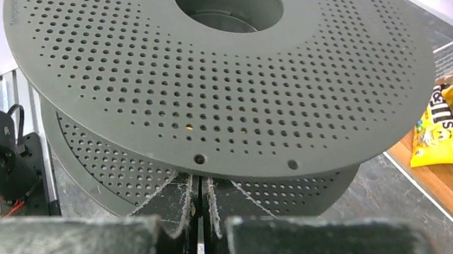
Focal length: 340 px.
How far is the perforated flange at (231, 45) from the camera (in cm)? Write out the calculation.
True span: about 18.1 cm
Edges: (4, 8), (432, 79)
Span in pixels = sqrt((432 - 4)^2 + (79 - 8)^2) = 434 px
Distance = focal length * true span / span in pixels = 340 * 18.1 / 434 = 14.2 cm
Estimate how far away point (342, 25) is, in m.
0.157
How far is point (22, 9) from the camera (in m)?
0.137
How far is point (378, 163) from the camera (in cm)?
44.6
